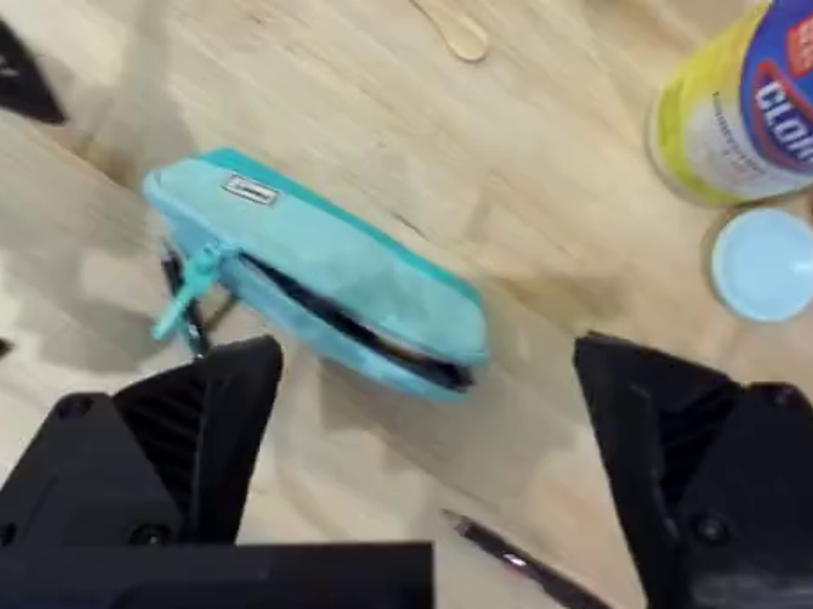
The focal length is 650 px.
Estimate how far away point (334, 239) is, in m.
0.393
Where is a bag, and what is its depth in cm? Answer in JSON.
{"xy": [320, 265], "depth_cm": 36.3}
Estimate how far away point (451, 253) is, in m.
0.455
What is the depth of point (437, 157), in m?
0.454
